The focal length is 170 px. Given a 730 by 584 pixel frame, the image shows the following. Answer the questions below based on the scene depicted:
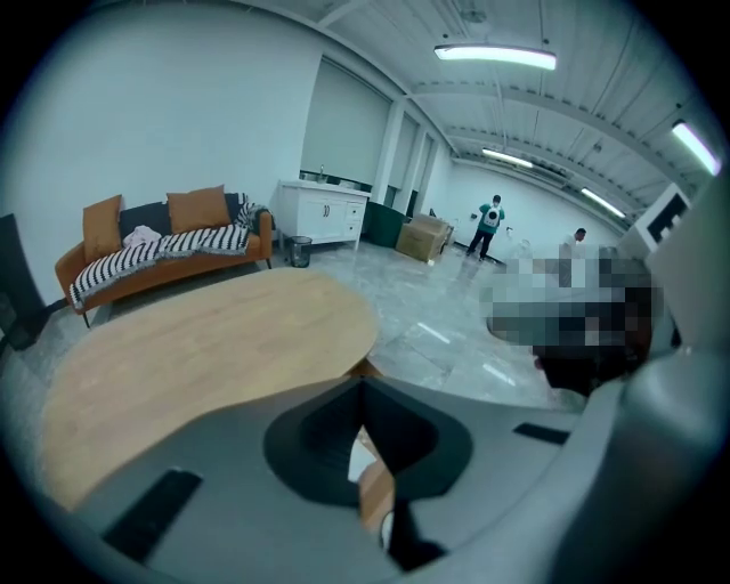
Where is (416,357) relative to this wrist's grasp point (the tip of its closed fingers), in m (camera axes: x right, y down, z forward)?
(0.319, 0.346, 0.874)

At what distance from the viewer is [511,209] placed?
383.1 cm

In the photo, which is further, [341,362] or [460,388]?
[460,388]

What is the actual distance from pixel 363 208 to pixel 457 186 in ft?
14.41

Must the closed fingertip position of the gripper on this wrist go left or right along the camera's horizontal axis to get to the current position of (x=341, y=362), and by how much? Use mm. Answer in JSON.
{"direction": "left", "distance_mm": 55}

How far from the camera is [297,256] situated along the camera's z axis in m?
1.64

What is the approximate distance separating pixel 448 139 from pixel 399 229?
351.1 centimetres

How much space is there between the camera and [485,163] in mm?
3759

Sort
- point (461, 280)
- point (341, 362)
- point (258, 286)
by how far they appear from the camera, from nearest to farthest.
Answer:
point (341, 362)
point (258, 286)
point (461, 280)

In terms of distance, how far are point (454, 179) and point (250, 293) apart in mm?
6291

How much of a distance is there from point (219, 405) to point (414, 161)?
4550 millimetres

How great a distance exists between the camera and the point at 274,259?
170.1 centimetres

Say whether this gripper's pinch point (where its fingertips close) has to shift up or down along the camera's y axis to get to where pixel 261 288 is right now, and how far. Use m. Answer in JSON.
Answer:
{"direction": "up", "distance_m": 0.066}

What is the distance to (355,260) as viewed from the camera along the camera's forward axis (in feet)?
6.90

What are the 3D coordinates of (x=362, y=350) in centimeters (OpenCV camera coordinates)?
(-0.2, 14.0, 39.8)

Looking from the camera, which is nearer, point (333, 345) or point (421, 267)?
point (333, 345)

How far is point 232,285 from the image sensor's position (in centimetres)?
49.4

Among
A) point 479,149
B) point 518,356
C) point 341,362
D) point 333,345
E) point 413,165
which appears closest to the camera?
point 341,362

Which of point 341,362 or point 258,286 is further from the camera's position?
point 258,286

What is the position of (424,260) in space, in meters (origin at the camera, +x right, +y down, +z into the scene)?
(0.972, -0.494, 2.602)

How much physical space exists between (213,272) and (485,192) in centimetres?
644.4

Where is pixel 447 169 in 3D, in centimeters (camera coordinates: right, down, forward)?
(259.2, -376.4, 431.6)

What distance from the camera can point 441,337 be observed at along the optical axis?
1.19 meters

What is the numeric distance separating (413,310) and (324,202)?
1.43 m

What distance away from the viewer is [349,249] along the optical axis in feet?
7.96

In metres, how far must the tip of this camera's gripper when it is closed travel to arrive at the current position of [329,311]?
0.40

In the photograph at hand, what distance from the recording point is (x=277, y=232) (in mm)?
1925
